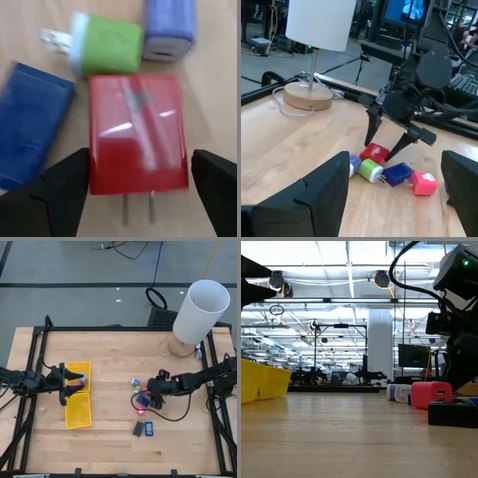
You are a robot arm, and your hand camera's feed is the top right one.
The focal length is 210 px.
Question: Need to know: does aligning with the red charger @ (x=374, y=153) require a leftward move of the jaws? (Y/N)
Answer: Y

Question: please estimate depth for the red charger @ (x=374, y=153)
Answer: Looks like 425 mm.

